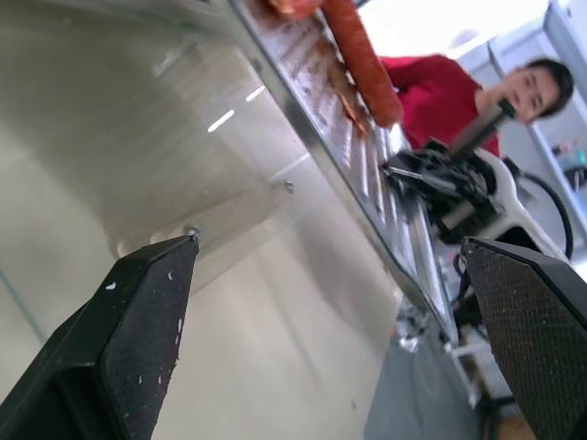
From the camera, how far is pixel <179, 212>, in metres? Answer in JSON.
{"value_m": 0.217}
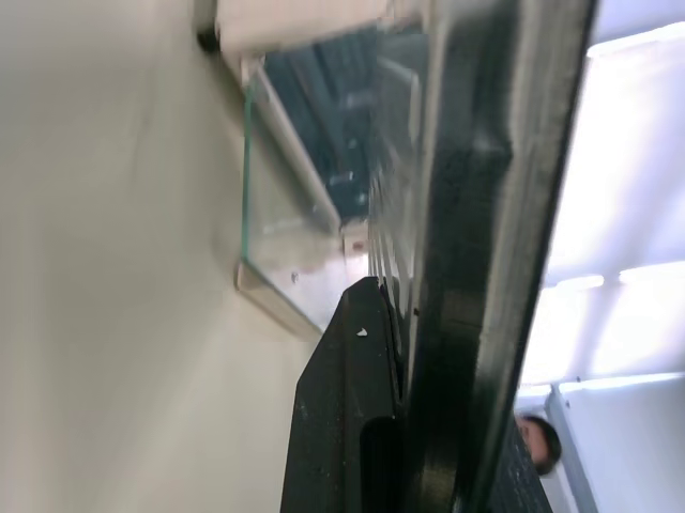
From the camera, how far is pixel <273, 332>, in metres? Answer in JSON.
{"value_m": 0.314}
